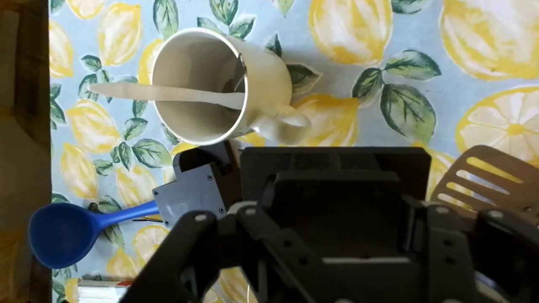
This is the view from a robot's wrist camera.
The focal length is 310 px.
Question: To crop away whatever lies beyond the pale handle near (283, 128), on the side opposite the blue ladle near (66, 226), which edge of the image would you trim, left or right?
Answer: right

Question: Someone says the blue ladle near (66, 226) is farther from the camera than the pale handle near (283, 128). Are they right?
Answer: yes

Question: With a gradient filter shading the upper part of the frame, which of the blue ladle near (66, 226) or the pale handle near (283, 128) receives heavier shading?
Answer: the pale handle

Question: Measured horizontally, which is nearer the left border of the photo: the pale handle near (283, 128) or the blue ladle near (66, 226)?
Answer: the blue ladle

Question: If you rotated this photo by 180 degrees, would the pale handle near (283, 128) be the higher of the two, compared with the blue ladle near (66, 226)?
Answer: no

